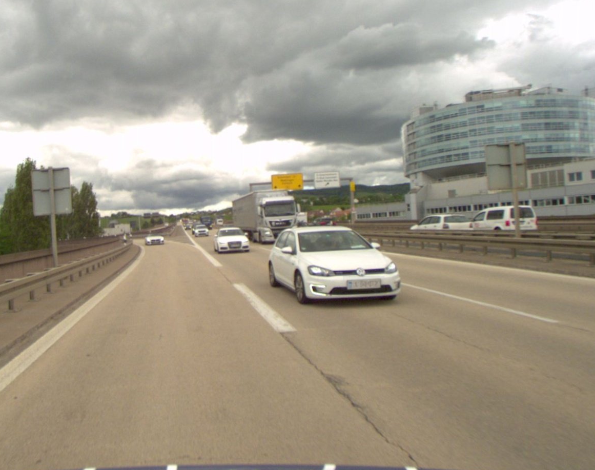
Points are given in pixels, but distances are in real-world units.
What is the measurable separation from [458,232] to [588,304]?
1163 cm

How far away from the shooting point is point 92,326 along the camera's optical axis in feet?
24.8

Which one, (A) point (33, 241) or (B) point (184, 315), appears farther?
(A) point (33, 241)

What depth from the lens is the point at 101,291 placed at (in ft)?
39.8

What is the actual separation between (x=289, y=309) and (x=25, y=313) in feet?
17.1

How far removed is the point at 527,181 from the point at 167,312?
43.6 ft

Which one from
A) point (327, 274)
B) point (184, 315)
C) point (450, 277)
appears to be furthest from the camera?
point (450, 277)

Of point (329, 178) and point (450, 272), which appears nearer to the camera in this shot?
point (450, 272)

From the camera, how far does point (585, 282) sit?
12178mm

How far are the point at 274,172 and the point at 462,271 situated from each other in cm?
5694

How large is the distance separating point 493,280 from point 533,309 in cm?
375

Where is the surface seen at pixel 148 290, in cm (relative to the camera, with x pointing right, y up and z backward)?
(-408, -153, -1208)

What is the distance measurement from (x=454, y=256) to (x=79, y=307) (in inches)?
522

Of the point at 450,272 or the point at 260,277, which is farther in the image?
the point at 450,272

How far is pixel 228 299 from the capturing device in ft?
33.5

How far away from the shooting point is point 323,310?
892 cm

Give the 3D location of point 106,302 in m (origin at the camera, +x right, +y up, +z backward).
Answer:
(-4.49, -1.61, -10.20)

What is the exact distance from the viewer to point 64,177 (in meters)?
13.6

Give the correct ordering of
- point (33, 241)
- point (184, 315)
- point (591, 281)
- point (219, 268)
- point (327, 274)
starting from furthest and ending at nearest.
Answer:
point (33, 241) > point (219, 268) > point (591, 281) > point (327, 274) > point (184, 315)

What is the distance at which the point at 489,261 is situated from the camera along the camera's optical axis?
16.3 metres

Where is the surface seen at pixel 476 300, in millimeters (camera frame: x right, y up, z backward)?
(3095, -1221, -9889)

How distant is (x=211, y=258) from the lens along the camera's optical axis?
2282 cm

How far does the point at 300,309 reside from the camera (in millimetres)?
9035
